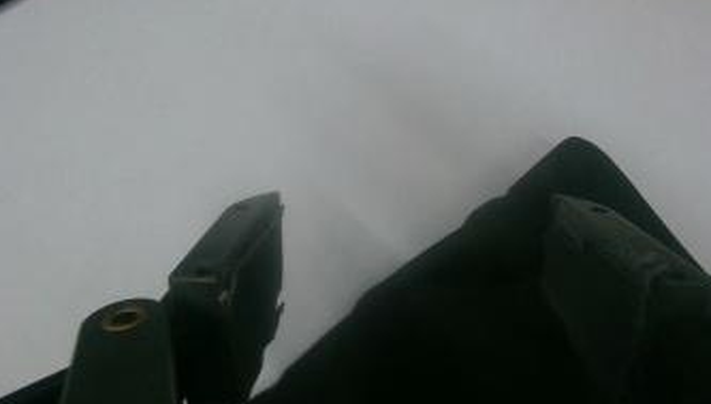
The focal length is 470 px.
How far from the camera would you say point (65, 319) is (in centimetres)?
14.1

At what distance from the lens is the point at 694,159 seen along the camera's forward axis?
0.448ft

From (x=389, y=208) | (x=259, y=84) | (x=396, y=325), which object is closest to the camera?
(x=396, y=325)

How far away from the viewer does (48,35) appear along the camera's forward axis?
0.688ft

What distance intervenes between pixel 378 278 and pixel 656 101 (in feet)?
0.353

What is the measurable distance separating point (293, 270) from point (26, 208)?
0.102m

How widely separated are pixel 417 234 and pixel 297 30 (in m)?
0.102

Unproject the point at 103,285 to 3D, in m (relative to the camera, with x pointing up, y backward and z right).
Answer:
(-0.026, -0.145, -0.078)

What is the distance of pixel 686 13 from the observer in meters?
0.164

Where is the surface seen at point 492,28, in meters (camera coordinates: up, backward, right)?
(0.065, -0.174, 0.052)

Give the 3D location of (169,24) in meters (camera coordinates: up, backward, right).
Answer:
(0.076, -0.201, -0.080)

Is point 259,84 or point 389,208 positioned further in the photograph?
point 259,84

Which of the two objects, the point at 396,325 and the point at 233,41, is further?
the point at 233,41

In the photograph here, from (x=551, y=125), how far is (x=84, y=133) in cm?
16.9

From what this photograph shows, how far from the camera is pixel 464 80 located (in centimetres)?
16.3

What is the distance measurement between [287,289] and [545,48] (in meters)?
0.124

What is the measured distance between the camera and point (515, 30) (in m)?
0.171

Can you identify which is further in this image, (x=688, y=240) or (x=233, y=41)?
(x=233, y=41)

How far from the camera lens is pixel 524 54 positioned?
16.5cm

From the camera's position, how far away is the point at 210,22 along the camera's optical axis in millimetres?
198

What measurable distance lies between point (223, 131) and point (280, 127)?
21mm

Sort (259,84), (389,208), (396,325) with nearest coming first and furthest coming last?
(396,325), (389,208), (259,84)

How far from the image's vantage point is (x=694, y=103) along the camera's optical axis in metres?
0.146
